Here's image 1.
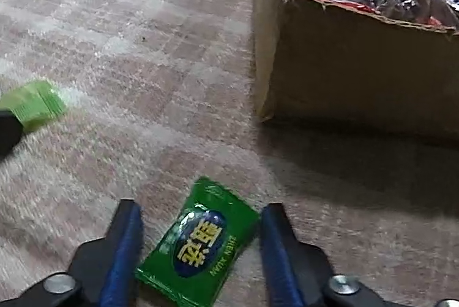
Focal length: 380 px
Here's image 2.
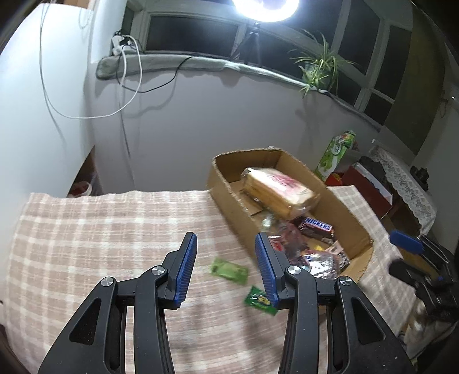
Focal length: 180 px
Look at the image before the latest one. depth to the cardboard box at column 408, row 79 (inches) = 4
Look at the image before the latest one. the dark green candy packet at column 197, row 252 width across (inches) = 1
